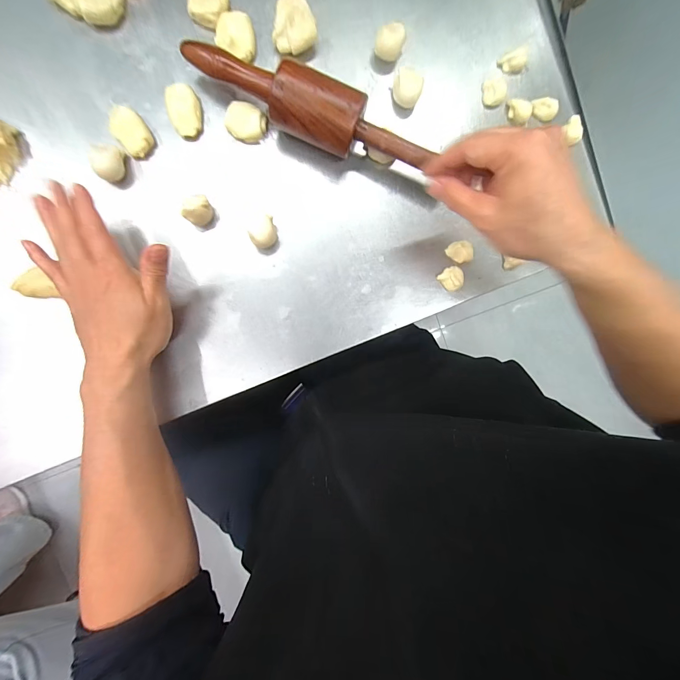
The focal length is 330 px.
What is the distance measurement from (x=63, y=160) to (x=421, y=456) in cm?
50.2

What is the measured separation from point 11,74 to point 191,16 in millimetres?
204

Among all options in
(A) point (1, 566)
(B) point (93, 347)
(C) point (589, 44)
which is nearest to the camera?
(B) point (93, 347)

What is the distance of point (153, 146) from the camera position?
0.362 metres

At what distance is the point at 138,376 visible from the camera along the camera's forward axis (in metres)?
0.314

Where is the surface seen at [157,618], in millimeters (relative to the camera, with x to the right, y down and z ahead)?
(-148, 226, 264)

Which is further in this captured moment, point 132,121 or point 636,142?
point 636,142

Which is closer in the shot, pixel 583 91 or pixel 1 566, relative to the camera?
pixel 1 566

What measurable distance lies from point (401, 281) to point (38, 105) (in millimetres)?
445

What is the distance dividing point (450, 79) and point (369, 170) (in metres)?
0.145

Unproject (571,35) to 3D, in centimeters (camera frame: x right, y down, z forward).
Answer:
(87.6, -115.1, 123.1)

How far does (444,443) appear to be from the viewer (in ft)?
1.068

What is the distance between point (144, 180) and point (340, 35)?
28.0 cm

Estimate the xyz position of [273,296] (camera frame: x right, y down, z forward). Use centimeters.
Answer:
(-7.8, -5.1, 38.2)

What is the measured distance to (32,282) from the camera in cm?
34.5

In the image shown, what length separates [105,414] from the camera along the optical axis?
11.77 inches

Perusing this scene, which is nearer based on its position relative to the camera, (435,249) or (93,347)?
(93,347)

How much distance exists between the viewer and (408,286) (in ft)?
1.277

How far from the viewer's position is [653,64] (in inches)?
42.15

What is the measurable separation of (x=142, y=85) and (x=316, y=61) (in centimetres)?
19.5

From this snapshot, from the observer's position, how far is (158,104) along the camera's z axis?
36.5 centimetres

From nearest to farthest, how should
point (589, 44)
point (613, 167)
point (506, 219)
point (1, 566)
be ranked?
point (506, 219)
point (1, 566)
point (589, 44)
point (613, 167)

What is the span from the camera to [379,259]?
0.386m
